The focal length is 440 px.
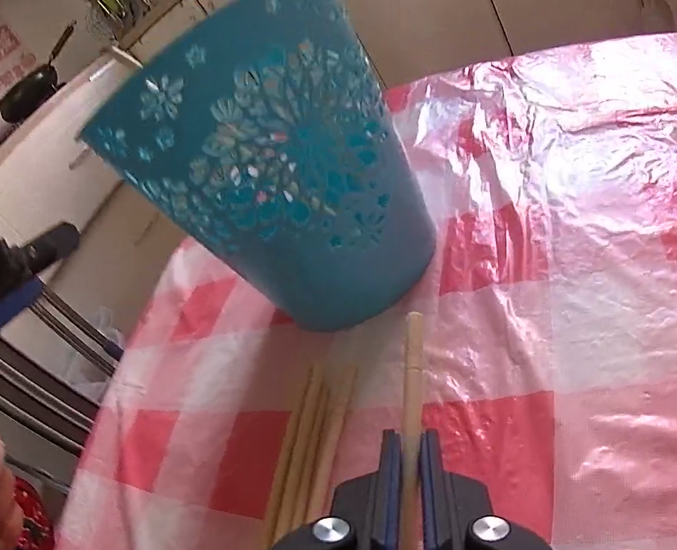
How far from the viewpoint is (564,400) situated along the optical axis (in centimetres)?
13.6

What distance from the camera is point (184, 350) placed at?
0.301 metres

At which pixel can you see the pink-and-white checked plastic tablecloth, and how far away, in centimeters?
[661, 324], 13.1 centimeters

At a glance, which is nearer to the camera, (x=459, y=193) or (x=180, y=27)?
(x=459, y=193)

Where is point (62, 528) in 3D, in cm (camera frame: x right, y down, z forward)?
(-22.7, 18.0, 24.9)

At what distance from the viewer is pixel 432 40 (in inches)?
40.29

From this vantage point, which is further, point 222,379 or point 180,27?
point 180,27

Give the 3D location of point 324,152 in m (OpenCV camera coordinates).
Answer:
(-0.006, -0.047, 0.166)

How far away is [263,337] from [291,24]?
17.8 centimetres

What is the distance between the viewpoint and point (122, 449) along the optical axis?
0.267 metres

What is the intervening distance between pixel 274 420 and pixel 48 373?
17.39 inches

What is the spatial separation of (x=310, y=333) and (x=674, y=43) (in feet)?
1.197

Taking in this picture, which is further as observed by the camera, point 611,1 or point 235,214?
point 611,1

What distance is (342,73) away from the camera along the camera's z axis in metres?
0.159

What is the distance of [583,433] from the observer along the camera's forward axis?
124 mm

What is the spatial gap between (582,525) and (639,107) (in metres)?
0.250

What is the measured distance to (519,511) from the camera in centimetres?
11.8

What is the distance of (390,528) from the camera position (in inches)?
2.97

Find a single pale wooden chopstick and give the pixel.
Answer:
[412,381]
